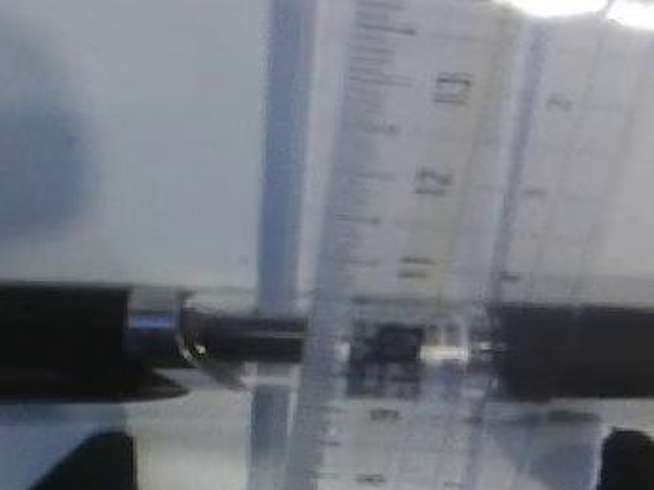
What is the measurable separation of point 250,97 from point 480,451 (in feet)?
0.178

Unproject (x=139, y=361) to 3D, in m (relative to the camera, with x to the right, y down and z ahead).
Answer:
(-0.021, 0.013, 0.105)

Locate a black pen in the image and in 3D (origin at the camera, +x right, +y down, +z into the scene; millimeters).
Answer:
(635,356), at (37, 13, 112)

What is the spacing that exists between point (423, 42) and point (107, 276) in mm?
45

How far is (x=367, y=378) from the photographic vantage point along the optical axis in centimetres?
11.0

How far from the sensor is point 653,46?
0.334 feet

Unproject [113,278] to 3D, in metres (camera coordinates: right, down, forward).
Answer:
(-0.025, 0.004, 0.109)

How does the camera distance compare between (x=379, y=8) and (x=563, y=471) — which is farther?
(x=563, y=471)

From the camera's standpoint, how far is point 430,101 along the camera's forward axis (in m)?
0.102

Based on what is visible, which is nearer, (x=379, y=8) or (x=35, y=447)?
(x=379, y=8)

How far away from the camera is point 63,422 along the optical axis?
0.118m

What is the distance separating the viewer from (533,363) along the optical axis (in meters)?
0.112

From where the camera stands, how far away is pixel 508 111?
0.103 metres

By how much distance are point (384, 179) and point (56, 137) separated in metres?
0.036

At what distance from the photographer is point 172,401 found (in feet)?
0.383

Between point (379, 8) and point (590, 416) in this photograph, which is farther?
point (590, 416)

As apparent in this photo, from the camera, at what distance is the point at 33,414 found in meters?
0.117

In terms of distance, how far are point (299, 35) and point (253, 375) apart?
40 mm

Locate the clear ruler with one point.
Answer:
(426,192)
